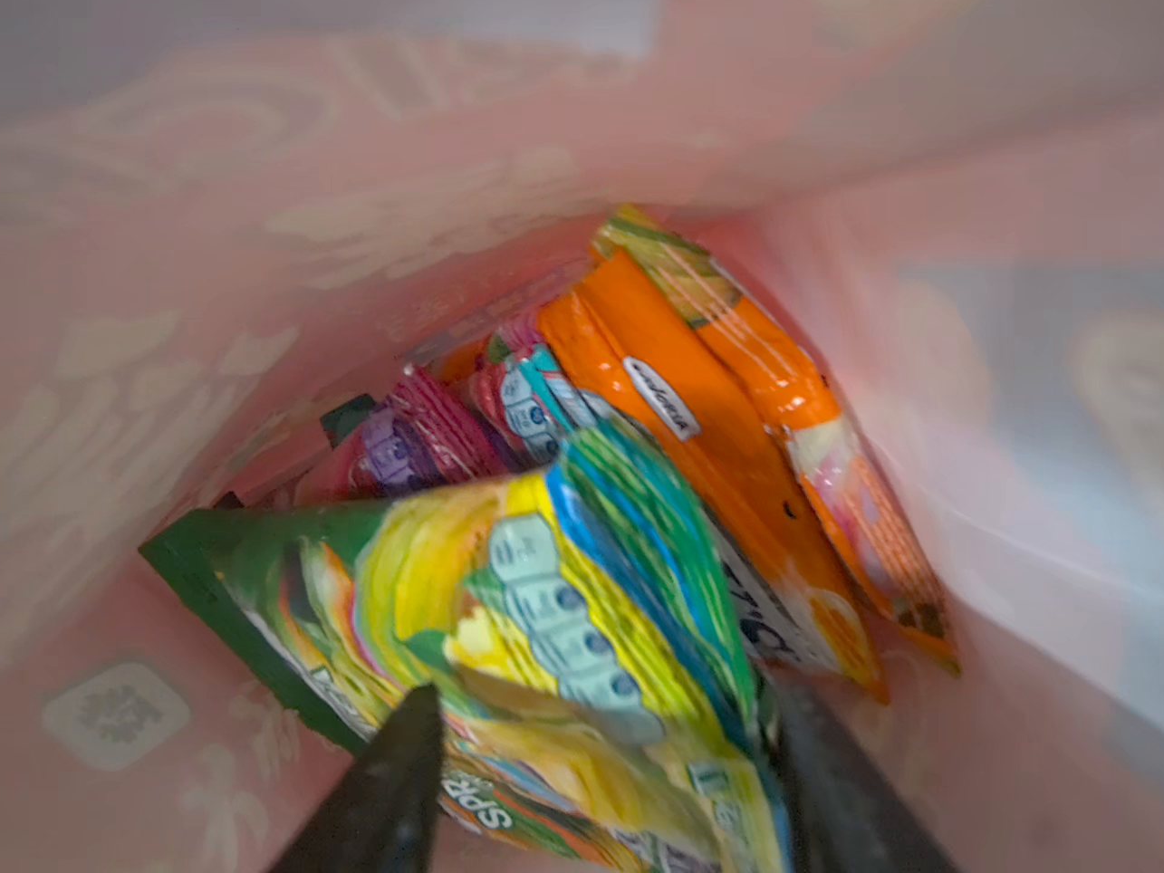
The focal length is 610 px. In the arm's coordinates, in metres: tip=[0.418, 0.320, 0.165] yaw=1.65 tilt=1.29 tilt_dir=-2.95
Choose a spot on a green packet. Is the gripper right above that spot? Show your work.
Green packet: at (532, 591)
Going straight down, the gripper lands at: (612, 733)
Error right in the image: about -0.009 m
Error up in the image: about 0.018 m
Image right, in the arm's axes = (cos(yaw), sin(yaw)) = (cos(1.65), sin(1.65)) = (-0.079, 0.997)
Image up, in the arm's axes = (-sin(yaw), cos(yaw)) = (-0.997, -0.079)
Move = error right * image right + error up * image up = -0.009 * (-0.079, 0.997) + 0.018 * (-0.997, -0.079) = (-0.017, -0.010) m
Target = tip + move = (0.418, 0.320) + (-0.017, -0.010) = (0.401, 0.310) m
Length of the move = sqrt((-0.017)^2 + (-0.010)^2) = 0.01972 m
Lined up (within 0.02 m)? 0.01972 < 0.02, so yes
